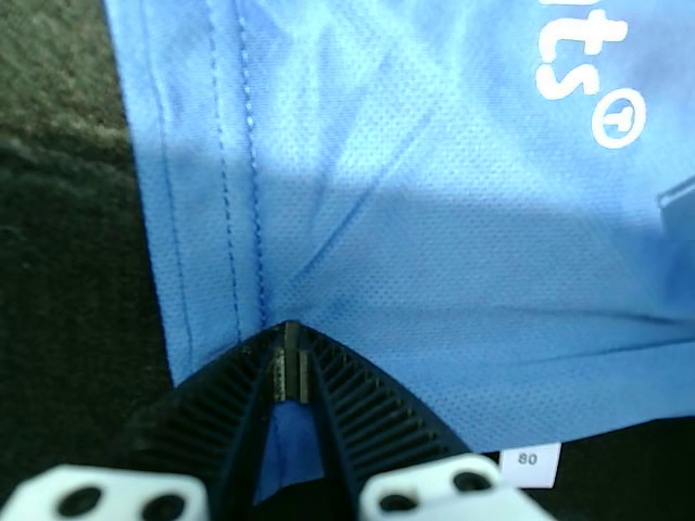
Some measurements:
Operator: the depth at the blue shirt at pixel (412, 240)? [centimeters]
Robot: 12.7 cm
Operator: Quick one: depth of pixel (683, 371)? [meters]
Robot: 0.146 m
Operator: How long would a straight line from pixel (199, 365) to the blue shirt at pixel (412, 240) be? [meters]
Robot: 0.062 m
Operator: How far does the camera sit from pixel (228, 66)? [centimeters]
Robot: 10.9 cm
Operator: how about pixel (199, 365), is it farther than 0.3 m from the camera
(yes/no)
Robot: no
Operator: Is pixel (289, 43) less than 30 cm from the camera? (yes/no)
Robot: yes
